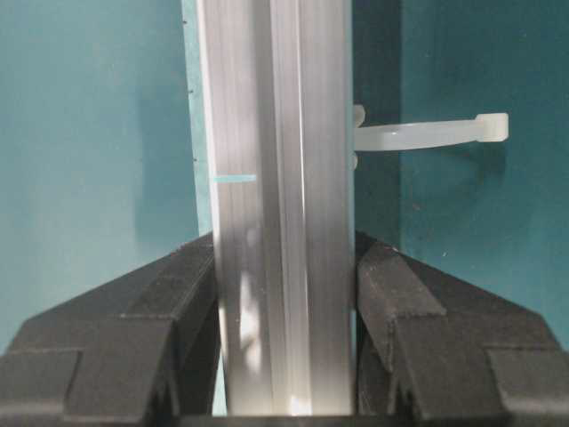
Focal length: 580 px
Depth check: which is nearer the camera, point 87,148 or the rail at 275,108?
The rail at 275,108
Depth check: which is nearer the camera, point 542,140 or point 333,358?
Point 333,358
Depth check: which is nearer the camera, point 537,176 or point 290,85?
Point 290,85
